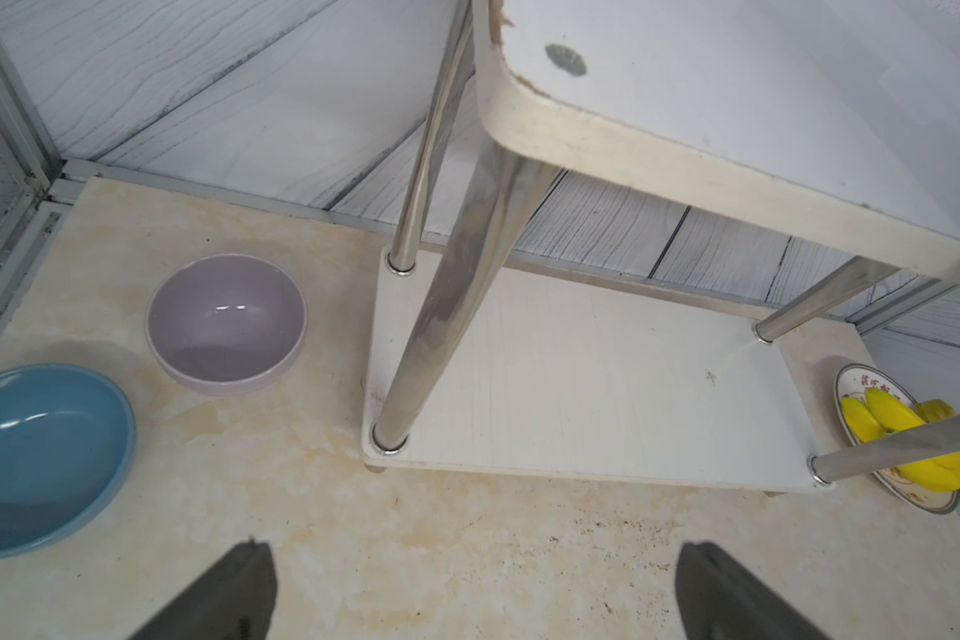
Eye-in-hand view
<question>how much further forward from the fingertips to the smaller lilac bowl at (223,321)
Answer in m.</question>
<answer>About 0.271m</answer>
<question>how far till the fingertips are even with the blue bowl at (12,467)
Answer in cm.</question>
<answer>About 15.7cm</answer>
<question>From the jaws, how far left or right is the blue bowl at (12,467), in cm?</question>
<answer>30.7cm left</answer>
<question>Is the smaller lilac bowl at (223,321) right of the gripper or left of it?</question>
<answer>Left</answer>
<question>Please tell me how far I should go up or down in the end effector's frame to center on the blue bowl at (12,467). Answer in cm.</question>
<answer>13.6cm down</answer>
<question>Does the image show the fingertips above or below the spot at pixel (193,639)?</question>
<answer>Above</answer>
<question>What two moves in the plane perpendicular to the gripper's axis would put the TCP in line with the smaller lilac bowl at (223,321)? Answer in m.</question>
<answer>0.208m left / 0.093m down</answer>
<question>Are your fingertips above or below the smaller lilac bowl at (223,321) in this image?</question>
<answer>Below</answer>
